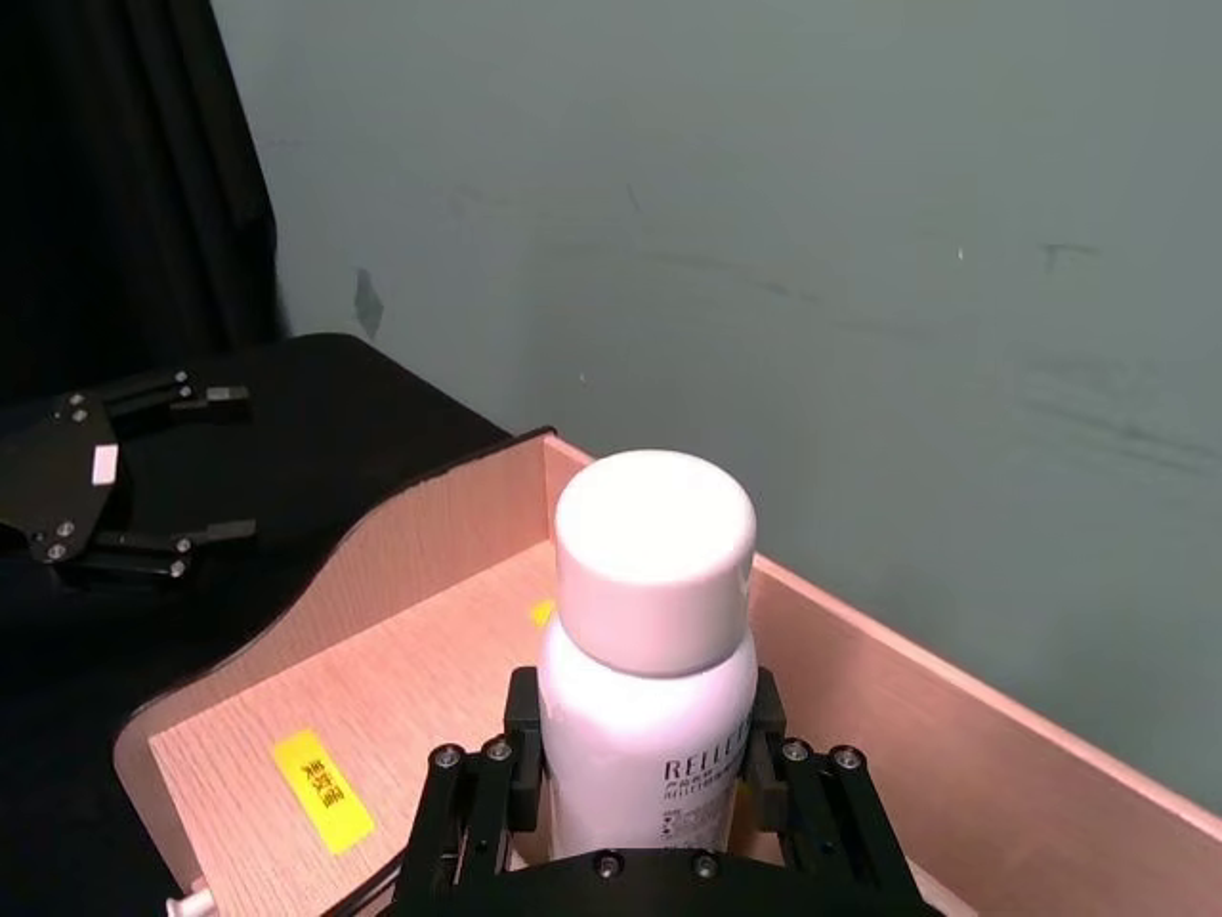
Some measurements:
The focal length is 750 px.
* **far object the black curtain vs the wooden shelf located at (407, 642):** black curtain
